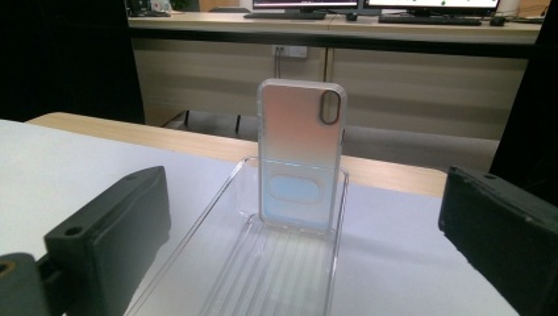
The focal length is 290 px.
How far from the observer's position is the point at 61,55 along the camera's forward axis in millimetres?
1242

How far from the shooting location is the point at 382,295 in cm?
23.1

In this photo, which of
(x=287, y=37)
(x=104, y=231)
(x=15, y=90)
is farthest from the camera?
(x=15, y=90)

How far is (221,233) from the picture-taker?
289 millimetres

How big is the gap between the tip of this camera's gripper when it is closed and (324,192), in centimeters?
16.6

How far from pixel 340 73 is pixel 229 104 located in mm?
622

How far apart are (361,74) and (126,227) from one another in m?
1.435

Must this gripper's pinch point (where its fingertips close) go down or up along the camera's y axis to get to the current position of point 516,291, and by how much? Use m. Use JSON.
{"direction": "down", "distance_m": 0.025}

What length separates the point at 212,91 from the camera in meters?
1.587

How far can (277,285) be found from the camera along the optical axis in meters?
0.238

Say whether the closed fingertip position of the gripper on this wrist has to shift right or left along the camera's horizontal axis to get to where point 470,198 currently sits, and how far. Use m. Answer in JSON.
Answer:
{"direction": "right", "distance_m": 0.045}

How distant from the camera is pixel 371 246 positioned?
0.903ft

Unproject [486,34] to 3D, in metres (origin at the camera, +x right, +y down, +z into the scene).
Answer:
(0.801, -0.472, 1.094)

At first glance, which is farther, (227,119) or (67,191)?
(227,119)

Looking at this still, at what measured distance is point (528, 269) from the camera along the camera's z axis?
2.53 inches

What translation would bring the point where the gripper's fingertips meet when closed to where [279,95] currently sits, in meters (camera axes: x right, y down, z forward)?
(-0.008, -0.058, 0.125)

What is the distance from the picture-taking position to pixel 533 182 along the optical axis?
1.044 m

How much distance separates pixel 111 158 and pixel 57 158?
0.262 ft

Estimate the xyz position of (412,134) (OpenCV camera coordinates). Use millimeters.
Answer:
(925, -154, 1969)

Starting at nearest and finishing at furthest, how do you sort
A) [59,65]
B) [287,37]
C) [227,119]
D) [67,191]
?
[67,191] → [287,37] → [59,65] → [227,119]

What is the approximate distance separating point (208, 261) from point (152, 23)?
1.282 metres

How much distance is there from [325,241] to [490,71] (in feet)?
4.489

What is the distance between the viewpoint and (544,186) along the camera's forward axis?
101.6cm

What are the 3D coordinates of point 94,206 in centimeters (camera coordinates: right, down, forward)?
(-4.4, 1.2, 6.7)

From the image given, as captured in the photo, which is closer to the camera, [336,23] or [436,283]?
[436,283]

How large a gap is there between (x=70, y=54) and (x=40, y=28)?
12.8 cm

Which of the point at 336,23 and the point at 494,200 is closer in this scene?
the point at 494,200
